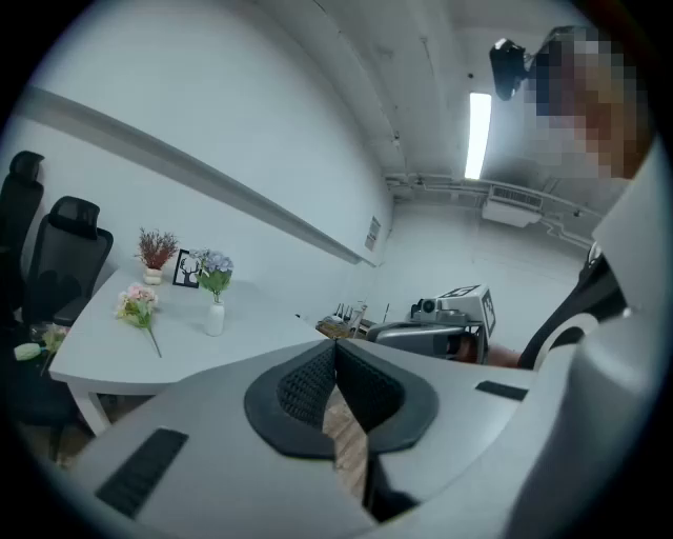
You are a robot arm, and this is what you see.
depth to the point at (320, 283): 213.4 cm
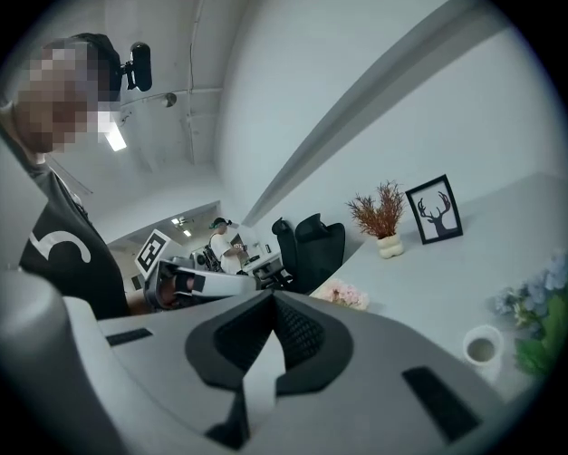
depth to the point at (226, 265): 177.8 cm
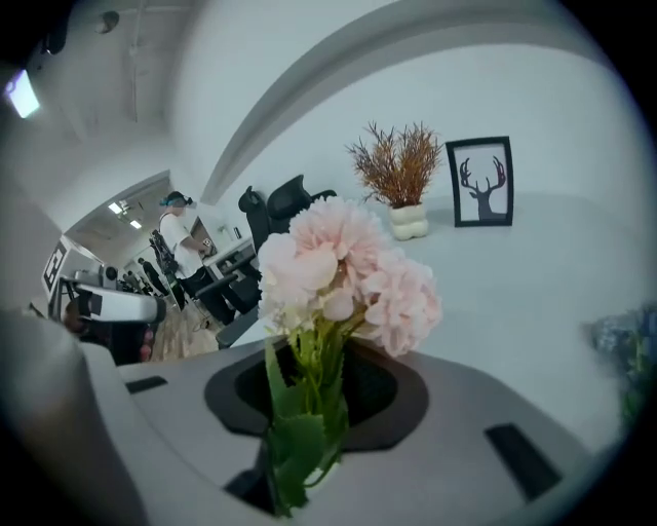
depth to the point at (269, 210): 85.9 cm
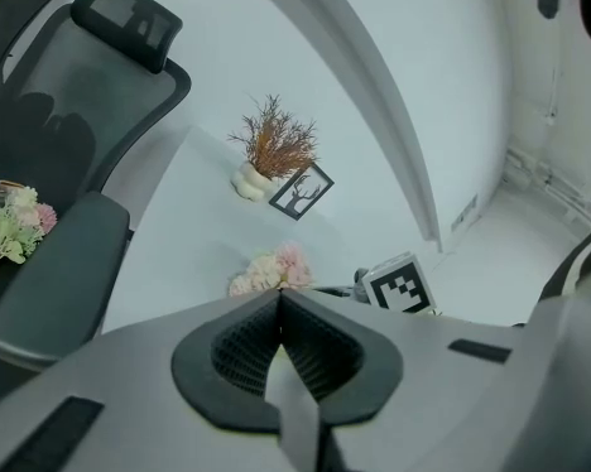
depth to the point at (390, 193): 136.3 cm
